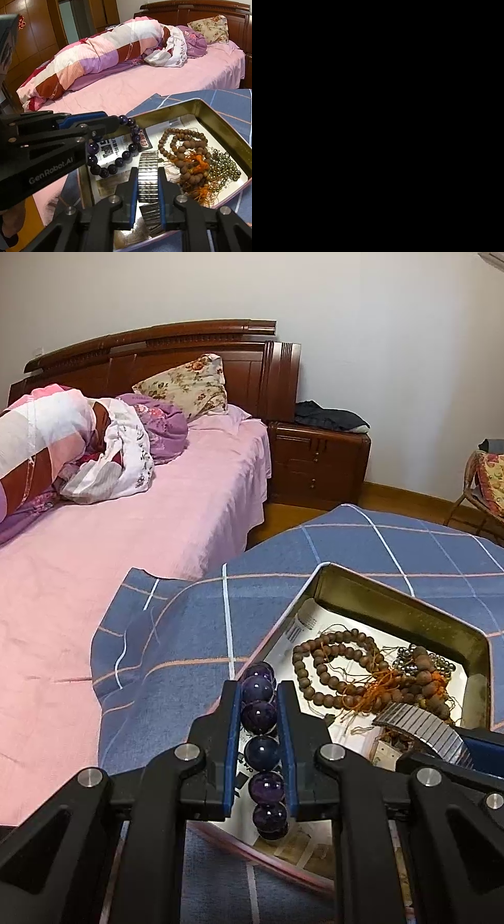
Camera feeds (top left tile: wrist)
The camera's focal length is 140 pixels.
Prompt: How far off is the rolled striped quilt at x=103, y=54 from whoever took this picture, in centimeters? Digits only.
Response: 76.6

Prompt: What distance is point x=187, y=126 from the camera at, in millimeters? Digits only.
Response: 223

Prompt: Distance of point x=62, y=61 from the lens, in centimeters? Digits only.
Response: 74.2

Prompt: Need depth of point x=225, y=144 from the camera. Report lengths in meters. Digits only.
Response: 0.170

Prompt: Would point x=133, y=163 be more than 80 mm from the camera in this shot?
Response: Yes.

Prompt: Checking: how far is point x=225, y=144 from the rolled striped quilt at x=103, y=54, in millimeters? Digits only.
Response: 794

